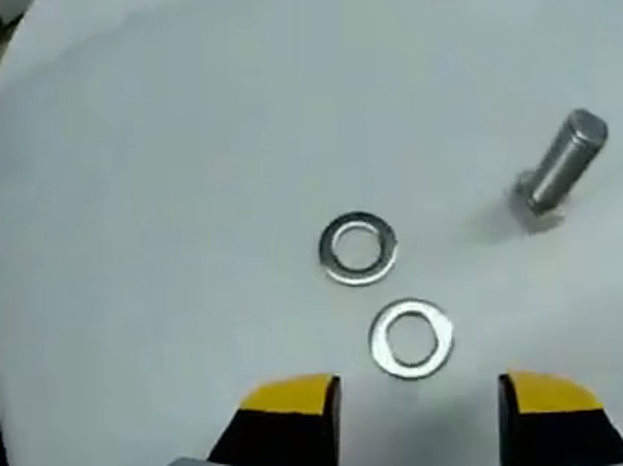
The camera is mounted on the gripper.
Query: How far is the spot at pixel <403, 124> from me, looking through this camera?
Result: Approx. 8.1 in.
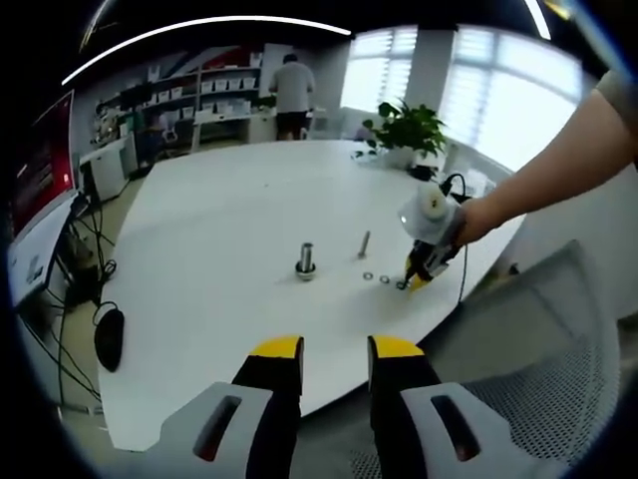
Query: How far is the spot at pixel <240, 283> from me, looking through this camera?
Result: Approx. 12.8 in.
